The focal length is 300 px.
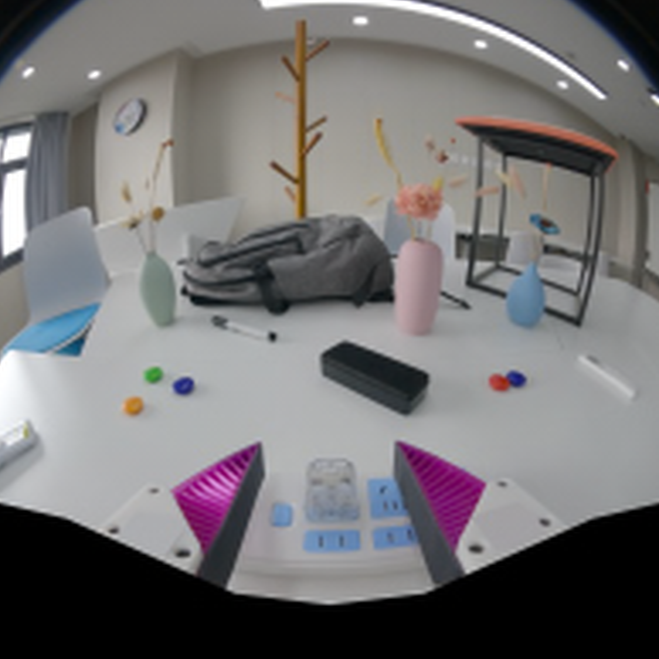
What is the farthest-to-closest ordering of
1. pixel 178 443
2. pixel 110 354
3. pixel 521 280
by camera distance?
1. pixel 521 280
2. pixel 110 354
3. pixel 178 443

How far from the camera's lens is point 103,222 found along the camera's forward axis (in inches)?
80.71

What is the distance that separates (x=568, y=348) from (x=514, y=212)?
9.151 feet

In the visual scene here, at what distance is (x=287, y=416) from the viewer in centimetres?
31.7

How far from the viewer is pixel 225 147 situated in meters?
2.225

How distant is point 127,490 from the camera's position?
0.196m

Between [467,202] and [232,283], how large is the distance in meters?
2.670

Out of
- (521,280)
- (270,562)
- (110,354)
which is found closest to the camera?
(270,562)

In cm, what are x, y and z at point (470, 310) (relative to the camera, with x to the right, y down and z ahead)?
(30.8, -4.2, 59.8)

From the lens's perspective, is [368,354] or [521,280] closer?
[368,354]

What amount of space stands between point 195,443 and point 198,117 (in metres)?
2.980

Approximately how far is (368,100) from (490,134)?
2.200 m

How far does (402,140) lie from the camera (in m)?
2.226

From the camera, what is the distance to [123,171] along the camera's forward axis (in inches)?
73.05

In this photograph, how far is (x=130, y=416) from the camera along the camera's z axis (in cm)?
29.3

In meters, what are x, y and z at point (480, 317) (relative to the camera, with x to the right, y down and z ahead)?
(0.318, -0.026, 0.569)

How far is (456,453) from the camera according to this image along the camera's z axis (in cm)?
25.7

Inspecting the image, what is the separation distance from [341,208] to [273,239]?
7.033ft

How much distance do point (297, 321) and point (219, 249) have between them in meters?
0.278

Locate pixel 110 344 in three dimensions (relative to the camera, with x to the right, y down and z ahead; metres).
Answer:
(-0.424, 0.027, 0.458)

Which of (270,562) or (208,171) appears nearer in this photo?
(270,562)

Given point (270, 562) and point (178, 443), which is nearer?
point (270, 562)

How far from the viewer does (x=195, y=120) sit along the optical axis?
2.057 meters
